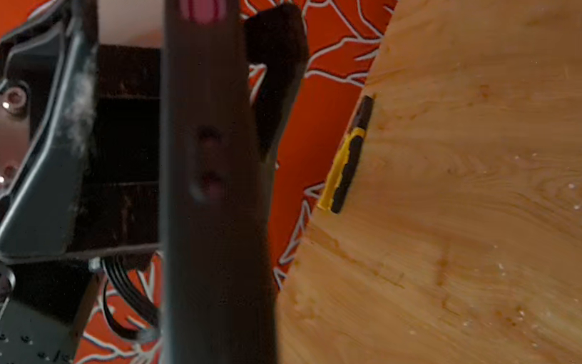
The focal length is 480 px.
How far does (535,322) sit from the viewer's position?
0.400 m

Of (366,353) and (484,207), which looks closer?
(484,207)

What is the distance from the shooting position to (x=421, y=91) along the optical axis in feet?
2.154

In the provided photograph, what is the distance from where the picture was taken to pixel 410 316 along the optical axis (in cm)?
51.9

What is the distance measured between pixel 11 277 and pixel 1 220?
5.21 inches

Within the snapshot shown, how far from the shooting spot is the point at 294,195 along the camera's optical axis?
2.768ft

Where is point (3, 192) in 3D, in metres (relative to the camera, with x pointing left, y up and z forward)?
(0.086, -0.003, 0.135)

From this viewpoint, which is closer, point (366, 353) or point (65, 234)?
point (65, 234)

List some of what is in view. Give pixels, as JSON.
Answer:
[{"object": "matte black phone case", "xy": [198, 135]}]

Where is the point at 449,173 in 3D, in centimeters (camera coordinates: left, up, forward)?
(-16.3, 1.3, 54.6)

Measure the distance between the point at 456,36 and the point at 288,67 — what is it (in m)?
0.571

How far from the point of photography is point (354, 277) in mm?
628

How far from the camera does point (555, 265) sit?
0.402 m

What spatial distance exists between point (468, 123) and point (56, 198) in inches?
19.57

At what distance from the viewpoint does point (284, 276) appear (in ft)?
2.752

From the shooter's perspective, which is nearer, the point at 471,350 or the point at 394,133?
the point at 471,350

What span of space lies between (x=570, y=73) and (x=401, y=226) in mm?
223

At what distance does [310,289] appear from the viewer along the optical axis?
0.714 m
